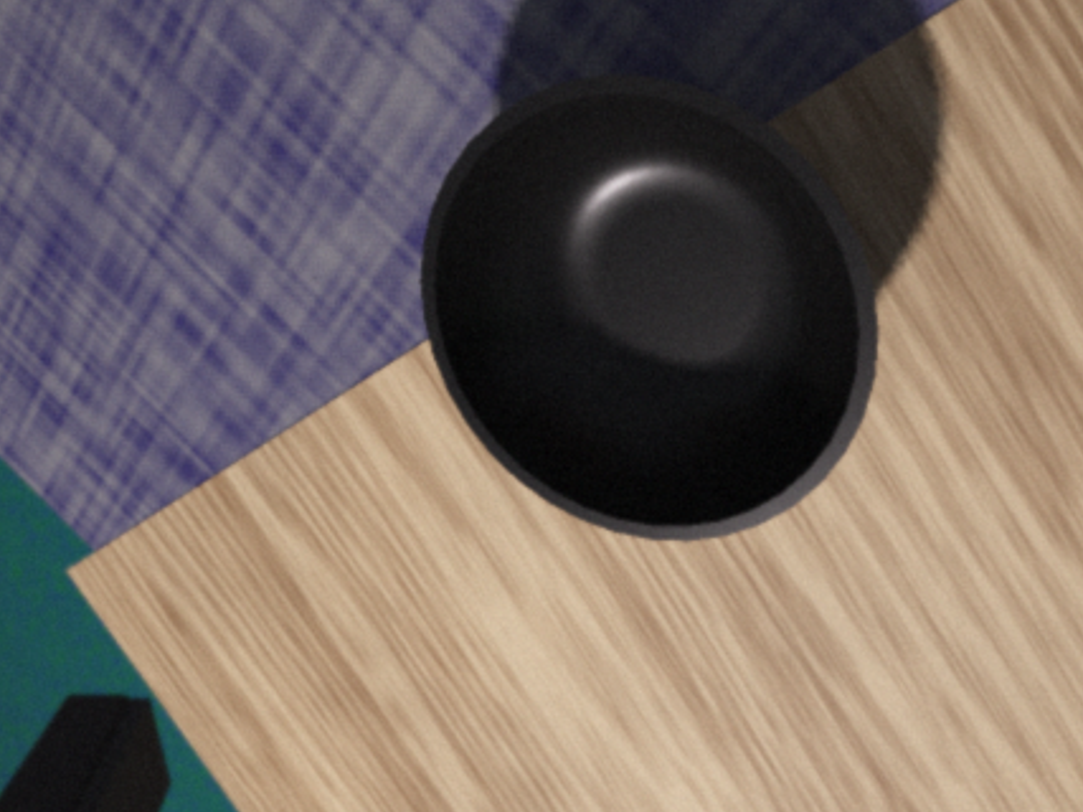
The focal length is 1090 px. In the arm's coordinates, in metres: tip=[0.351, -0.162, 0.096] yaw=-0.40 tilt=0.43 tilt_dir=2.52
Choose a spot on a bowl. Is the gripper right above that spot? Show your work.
Bowl: pixel (650, 308)
Where the gripper would land: (828, 402)
Error right in the image ≈ -0.039 m
Error up in the image ≈ 0.006 m
Image right, in the arm's axes = (cos(yaw), sin(yaw)) = (cos(-0.40), sin(-0.40)) = (0.921, -0.389)
Image up, in the arm's axes = (-sin(yaw), cos(yaw)) = (0.389, 0.921)
Move = error right × image right + error up × image up = -0.039 × (0.921, -0.389) + 0.006 × (0.389, 0.921) = (-0.034, 0.021) m
Goal = tip + move = (0.351, -0.162) + (-0.034, 0.021) = (0.317, -0.141) m
Length of the move = √((-0.034)² + 0.021²) = 0.040 m
Lined up (within 0.02 m)? 0.040 ≥ 0.02, so no
